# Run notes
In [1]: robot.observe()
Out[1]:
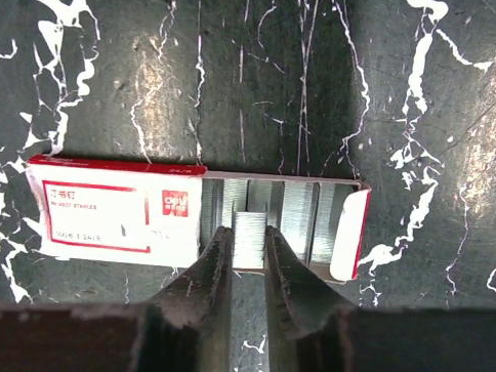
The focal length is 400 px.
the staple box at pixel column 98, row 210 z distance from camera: 6.1 inches
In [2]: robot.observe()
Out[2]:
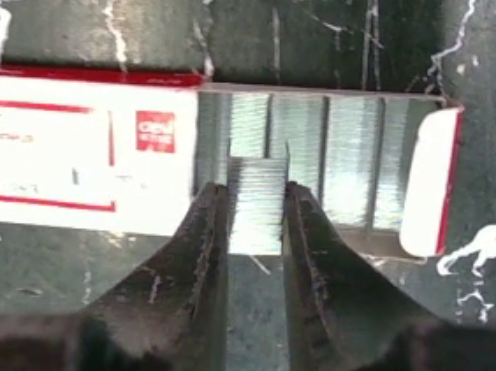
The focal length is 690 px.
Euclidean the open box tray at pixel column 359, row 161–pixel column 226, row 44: 1.7 inches
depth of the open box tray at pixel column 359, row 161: 6.5 inches
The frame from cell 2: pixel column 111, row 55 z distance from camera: 6.7 inches
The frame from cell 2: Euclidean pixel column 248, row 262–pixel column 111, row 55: 2.6 inches
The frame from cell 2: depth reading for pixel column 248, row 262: 7.4 inches
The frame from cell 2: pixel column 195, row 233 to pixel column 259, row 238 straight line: 1.8 inches
